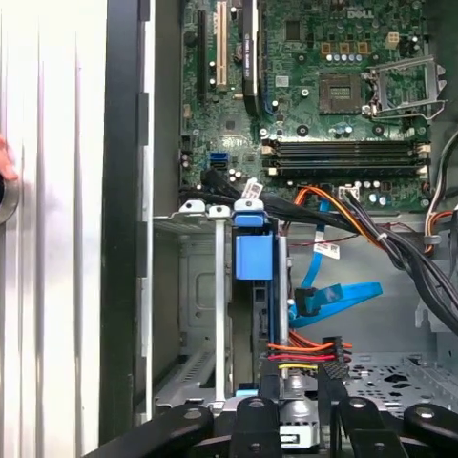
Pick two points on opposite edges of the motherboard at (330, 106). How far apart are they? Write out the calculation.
Physical size ≈ 24.7 cm
Endpoints: (182, 106), (440, 106)
Size in the image = 440 − 182 = 258 px
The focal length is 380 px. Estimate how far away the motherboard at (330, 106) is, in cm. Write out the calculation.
Depth = focal length × physical size ÷ size in the image = 380 × 24.7 ÷ 258 = 36.4 cm
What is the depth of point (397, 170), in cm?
34.6
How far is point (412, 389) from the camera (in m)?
0.299
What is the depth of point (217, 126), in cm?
37.4
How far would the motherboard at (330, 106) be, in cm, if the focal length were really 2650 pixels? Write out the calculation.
Depth = focal length × physical size ÷ size in the image = 2650 × 24.7 ÷ 258 = 253.7 cm
